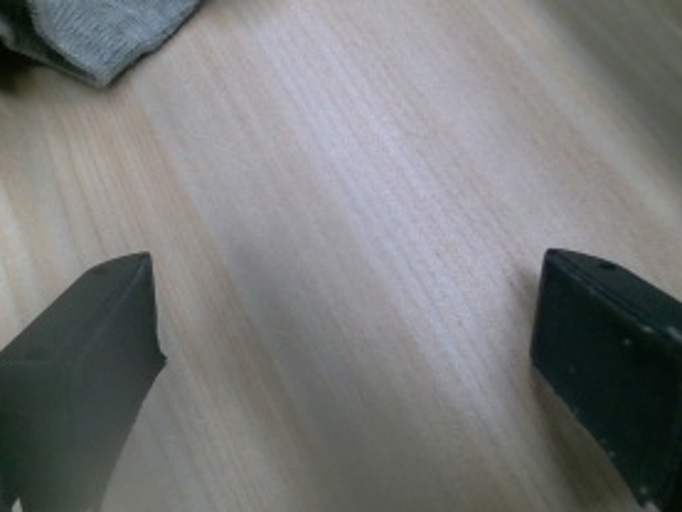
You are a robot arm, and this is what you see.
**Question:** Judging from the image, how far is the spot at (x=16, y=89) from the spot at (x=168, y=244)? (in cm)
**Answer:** 6.3 centimetres

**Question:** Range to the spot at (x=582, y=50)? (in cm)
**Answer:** 12.2 centimetres

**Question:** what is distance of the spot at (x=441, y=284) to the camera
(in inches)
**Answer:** 4.5 inches

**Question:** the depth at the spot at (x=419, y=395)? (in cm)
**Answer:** 10.9 centimetres

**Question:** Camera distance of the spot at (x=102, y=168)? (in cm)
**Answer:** 12.6 centimetres

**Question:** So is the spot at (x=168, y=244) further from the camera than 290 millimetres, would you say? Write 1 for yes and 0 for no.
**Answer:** 0

